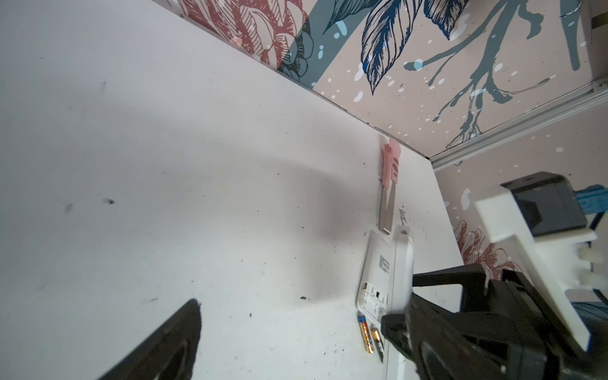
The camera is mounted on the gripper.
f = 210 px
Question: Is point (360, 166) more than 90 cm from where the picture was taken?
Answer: No.

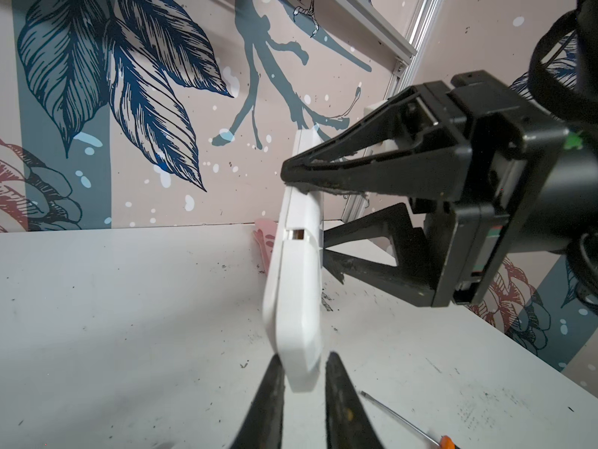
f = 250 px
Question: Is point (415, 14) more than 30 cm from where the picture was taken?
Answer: Yes.

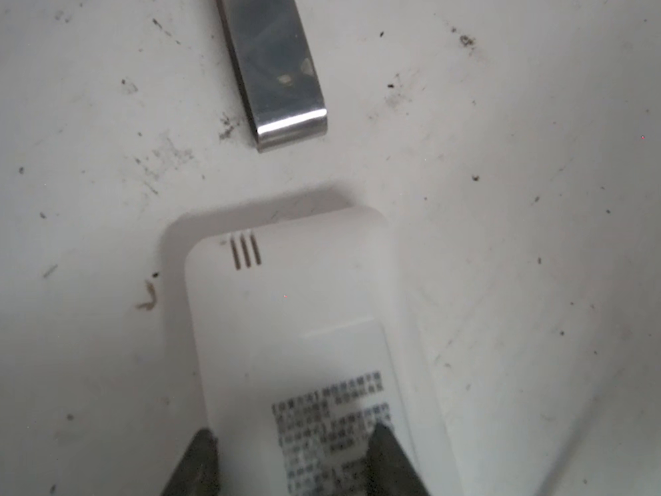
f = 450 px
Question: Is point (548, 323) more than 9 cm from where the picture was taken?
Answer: Yes.

